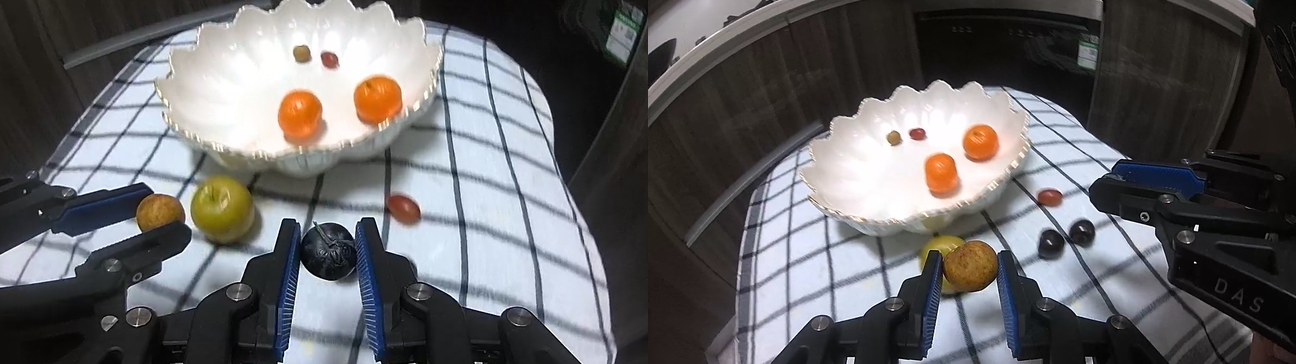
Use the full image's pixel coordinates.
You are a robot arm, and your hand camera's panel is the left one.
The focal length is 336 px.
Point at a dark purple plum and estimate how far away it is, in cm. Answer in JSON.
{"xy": [327, 250], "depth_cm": 11.0}
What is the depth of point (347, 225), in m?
0.25
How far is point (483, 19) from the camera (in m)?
0.63
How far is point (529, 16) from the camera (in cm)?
49.5
